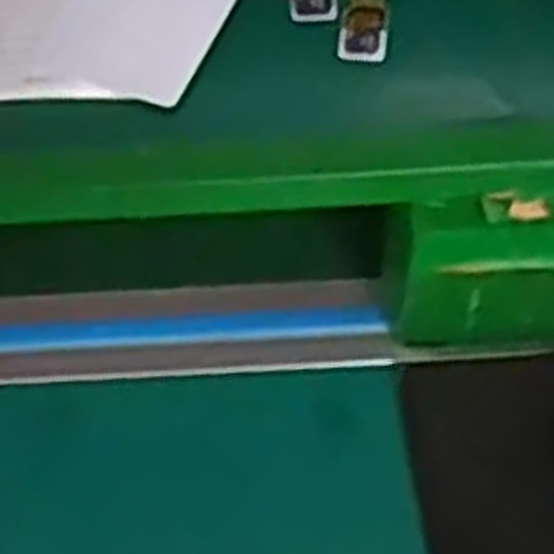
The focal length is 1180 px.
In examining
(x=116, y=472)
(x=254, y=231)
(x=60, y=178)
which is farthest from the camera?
(x=254, y=231)

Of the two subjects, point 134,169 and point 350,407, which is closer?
point 134,169

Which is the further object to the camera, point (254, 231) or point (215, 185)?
point (254, 231)

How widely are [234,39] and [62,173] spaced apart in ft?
0.251

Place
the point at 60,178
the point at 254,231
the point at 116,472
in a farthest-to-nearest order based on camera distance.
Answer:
the point at 254,231 → the point at 116,472 → the point at 60,178

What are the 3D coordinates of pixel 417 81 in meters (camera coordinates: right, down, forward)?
(0.047, -0.066, 0.398)

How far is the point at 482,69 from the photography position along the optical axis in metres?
0.403

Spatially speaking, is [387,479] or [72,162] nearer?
[72,162]

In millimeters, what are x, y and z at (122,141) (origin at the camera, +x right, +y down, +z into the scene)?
(-50, -43, 377)

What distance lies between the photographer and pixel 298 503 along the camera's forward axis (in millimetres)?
417

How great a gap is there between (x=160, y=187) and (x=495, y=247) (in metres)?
0.118

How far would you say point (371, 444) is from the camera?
0.430 metres

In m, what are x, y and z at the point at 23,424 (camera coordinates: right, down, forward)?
(-0.094, 0.055, 0.435)

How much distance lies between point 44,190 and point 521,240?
0.160 m

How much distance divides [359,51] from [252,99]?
0.041m

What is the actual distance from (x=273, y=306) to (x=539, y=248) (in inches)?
4.51

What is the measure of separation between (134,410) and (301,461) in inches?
2.58

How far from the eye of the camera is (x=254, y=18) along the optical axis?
404 millimetres

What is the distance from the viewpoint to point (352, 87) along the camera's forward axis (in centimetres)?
39.5

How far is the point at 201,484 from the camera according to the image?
421 millimetres

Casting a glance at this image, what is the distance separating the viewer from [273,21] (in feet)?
1.328

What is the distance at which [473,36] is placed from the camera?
40.9 cm

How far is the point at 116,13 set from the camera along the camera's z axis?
40.1cm
